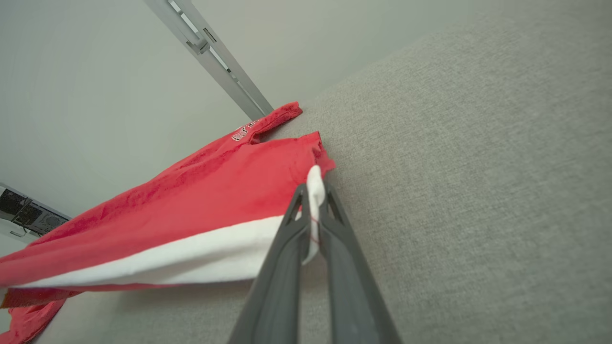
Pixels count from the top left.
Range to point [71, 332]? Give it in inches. 10 inches or so.
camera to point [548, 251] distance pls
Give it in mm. The camera is 97 millimeters from point [548, 251].
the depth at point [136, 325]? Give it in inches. Maybe 8 inches.
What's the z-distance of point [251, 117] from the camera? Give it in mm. Close to 684 millimeters.
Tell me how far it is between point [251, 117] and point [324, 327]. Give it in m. Straight line: 0.63 meters.
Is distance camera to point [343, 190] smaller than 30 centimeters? Yep
